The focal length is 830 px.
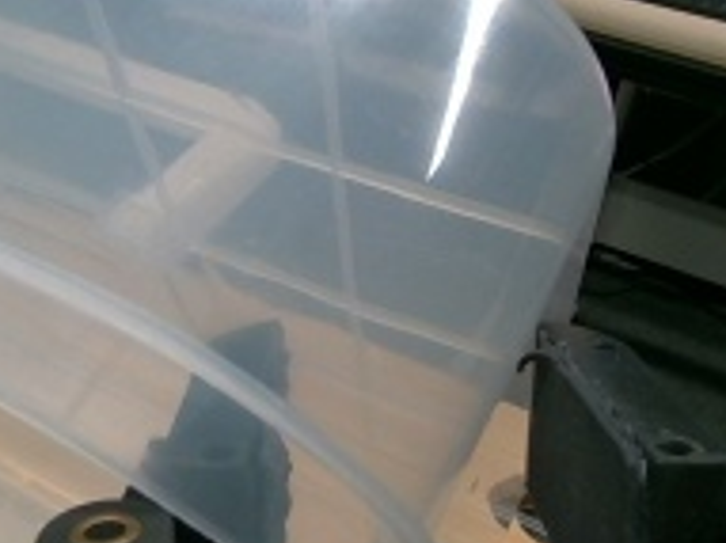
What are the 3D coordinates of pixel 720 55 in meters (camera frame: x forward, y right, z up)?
(1.156, 0.485, 0.293)

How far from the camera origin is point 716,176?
185.5 centimetres

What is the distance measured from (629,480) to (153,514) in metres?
0.042

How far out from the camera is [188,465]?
0.250 feet

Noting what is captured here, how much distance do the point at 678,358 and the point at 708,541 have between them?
1963 millimetres

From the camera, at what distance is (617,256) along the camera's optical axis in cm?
218.7

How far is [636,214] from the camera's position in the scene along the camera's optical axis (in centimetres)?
174.6

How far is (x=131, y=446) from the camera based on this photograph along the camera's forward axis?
0.078 m

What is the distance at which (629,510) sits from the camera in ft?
0.239

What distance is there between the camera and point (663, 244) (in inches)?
69.21

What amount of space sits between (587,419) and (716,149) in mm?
1922

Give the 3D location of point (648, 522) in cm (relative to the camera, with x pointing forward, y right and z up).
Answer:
(7.1, 2.5, -2.2)

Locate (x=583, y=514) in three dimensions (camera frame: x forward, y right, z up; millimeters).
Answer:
(84, 23, -25)

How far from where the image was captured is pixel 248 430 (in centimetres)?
7.8

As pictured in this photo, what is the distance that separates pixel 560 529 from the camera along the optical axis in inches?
3.61

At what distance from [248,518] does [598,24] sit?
124.0 cm
